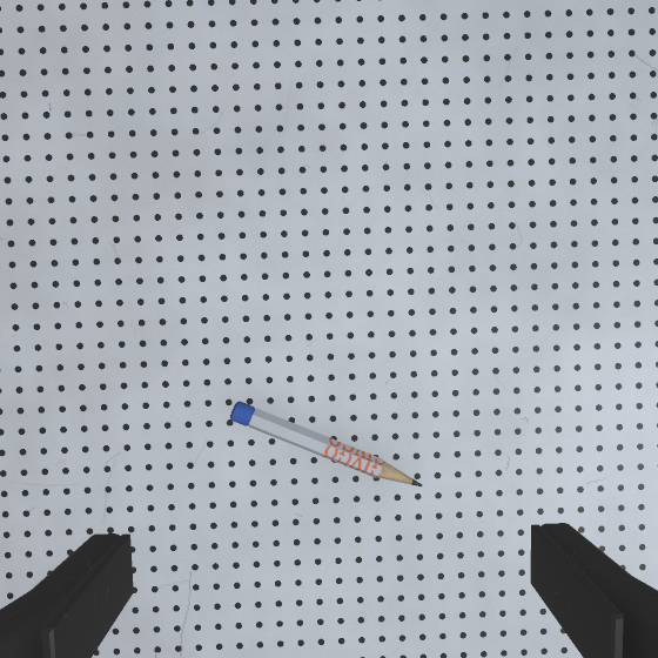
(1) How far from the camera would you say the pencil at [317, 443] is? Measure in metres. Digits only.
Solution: 0.19
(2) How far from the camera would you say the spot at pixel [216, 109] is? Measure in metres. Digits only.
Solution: 0.19
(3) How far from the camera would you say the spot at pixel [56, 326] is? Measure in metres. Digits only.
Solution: 0.19
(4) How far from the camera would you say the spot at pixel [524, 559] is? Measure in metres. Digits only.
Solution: 0.20
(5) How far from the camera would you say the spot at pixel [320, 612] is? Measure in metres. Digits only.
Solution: 0.20
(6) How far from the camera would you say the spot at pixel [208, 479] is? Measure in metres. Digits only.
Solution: 0.20
